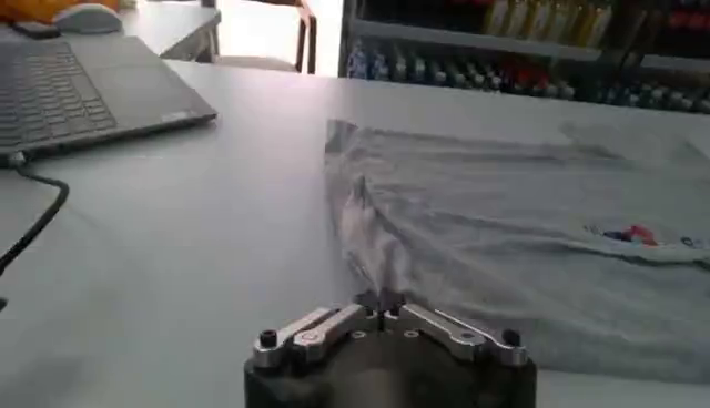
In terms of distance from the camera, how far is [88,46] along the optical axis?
56.6cm

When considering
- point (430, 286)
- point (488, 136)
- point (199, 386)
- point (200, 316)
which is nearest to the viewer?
point (199, 386)

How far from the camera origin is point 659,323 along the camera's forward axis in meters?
0.27

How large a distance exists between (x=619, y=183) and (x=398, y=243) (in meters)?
0.32

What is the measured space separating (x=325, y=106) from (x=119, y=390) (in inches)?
15.97

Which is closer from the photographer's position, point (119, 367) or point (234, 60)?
point (119, 367)

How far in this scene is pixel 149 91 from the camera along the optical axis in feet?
1.50

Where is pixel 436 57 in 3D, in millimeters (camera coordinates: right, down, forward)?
(321, -605, 1457)

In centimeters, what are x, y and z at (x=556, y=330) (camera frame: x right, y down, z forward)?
(13.5, 8.2, 24.5)

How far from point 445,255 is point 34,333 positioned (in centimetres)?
27.3

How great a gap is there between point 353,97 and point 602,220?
0.36 m

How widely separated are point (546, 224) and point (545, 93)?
4.039ft

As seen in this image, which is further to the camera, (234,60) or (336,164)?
(234,60)

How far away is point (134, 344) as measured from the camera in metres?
0.22

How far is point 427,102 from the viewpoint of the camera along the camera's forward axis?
56.6cm

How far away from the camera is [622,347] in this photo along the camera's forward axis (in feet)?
0.80

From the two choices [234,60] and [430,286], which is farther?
[234,60]

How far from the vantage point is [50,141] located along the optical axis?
0.34 metres

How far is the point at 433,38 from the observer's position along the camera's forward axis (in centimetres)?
123.5

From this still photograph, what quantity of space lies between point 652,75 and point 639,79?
0.07 m

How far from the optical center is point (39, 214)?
0.29 metres

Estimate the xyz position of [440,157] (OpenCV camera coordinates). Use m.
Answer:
(0.100, -0.060, 0.433)

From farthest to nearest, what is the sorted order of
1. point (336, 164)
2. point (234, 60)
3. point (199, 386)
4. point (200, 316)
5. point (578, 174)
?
point (234, 60) → point (578, 174) → point (336, 164) → point (200, 316) → point (199, 386)
